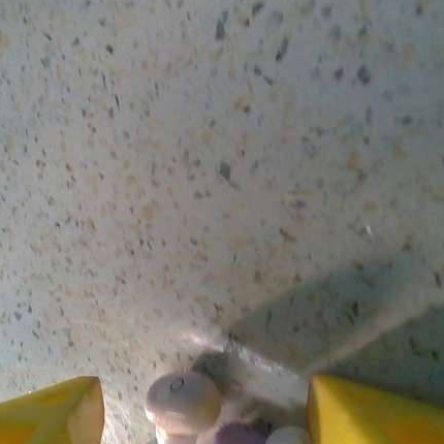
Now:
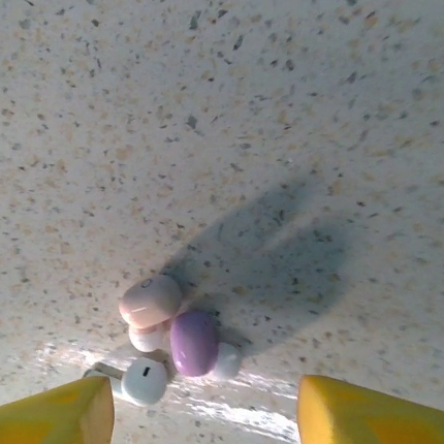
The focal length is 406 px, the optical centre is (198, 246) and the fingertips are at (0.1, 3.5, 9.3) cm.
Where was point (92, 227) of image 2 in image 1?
[125, 296]
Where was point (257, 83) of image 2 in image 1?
[312, 108]
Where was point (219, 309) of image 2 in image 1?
[272, 420]
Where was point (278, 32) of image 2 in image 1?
[343, 23]
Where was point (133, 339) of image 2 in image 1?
[164, 442]
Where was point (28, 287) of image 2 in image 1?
[74, 351]
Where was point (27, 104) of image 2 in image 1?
[55, 154]
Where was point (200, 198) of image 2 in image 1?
[241, 274]
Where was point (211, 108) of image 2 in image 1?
[248, 151]
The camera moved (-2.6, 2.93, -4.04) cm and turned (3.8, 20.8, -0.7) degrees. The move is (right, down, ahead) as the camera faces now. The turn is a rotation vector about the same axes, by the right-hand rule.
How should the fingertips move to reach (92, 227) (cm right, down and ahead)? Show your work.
In image 1: (125, 296)
Lens distortion: small
With the camera's turn undone = (125, 296) rotated by (-3.8, -20.8, 0.7) degrees = (-49, 331)
Parallax in x = -49 − 92 = -141 px
Pixels from centre = -49 − 198 = -247 px
Depth = (focal length × move right − pixels from centre × move ahead) / parallax = (406 × (-2.6) − (-247) × (-4.04)) / (-141) = (-1055.6 − 997.88) / (-141) = -2053.48 / (-141) = 14.6 cm
Right of the camera = (x − centre x) × depth / focal length = (92 − 198) × 14.6 / 406 = -3.8 cm
Down from the camera = (y − centre y) × depth / focal length = (227 − 246) × 14.6 / 406 = -0.7 cm
Offset = (right, down, depth) − fingertips = (-3.8, -0.7, 14.6) − (0.1, 3.5, 9.3) = (-3.9, -4.2, 5.3) cm
Would closing now pinch that exact spot? no
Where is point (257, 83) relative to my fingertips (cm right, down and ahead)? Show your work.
In image 1: (312, 108)
Lens distortion: small
With the camera's turn undone = (312, 108) rotated by (-3.8, -20.8, 0.7) degrees = (162, 142)
Parallax in x = 162 − 257 = -95 px
Pixels from centre = 162 − 198 = -36 px
Depth = (focal length × move right − pixels from centre × move ahead) / parallax = (406 × (-2.6) − (-36) × (-4.04)) / (-95) = (-1055.6 − 145.44) / (-95) = -1201.04 / (-95) = 12.6 cm
Right of the camera = (x − centre x) × depth / focal length = (257 − 198) × 12.6 / 406 = 1.8 cm
Down from the camera = (y − centre y) × depth / focal length = (83 − 246) × 12.6 / 406 = -5.1 cm
Offset = (right, down, depth) − fingertips = (1.8, -5.1, 12.6) − (0.1, 3.5, 9.3) = (1.7, -8.6, 3.3) cm
Would closing now pinch that exact spot? no
